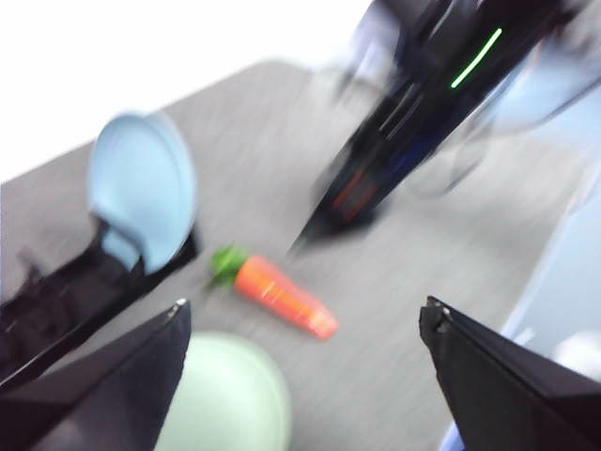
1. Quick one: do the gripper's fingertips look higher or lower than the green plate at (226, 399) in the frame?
higher
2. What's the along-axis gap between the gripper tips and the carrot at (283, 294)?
347 millimetres
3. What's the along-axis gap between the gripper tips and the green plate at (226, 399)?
240 millimetres
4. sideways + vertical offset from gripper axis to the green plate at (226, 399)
left: 84 millimetres, down: 254 millimetres
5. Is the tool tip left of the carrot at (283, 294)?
no
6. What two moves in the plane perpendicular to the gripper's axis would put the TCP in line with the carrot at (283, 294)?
left: 30 millimetres, down: 191 millimetres
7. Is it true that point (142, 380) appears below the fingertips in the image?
yes
